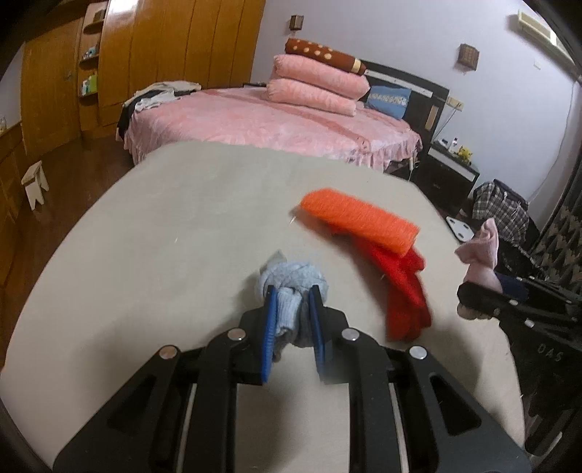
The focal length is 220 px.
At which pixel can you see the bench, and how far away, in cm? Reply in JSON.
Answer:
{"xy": [164, 255], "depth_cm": 19.0}

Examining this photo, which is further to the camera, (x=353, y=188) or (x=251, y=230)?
(x=353, y=188)

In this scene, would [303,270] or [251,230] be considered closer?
[303,270]

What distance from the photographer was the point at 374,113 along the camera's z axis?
5.366ft

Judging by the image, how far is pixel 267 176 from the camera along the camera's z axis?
337 mm

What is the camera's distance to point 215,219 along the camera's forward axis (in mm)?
242

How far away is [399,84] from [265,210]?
2.278 meters

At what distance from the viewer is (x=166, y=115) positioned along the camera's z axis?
29.62 inches

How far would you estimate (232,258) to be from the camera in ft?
0.672

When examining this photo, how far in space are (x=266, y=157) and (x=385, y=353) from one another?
38.7 centimetres

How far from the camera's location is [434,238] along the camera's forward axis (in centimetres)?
30.1

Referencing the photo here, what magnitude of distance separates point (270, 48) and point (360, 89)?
2334 mm

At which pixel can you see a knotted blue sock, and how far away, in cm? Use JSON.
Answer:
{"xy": [291, 280], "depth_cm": 12.2}

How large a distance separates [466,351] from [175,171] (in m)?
0.457

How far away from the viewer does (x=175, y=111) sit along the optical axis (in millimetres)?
782

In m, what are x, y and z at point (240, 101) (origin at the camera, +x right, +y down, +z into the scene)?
(-0.311, -0.818, 1.123)

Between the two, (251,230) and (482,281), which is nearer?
(482,281)

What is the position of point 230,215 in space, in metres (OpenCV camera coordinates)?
(-0.072, -0.027, 0.250)

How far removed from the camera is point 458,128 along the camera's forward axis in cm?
147.5
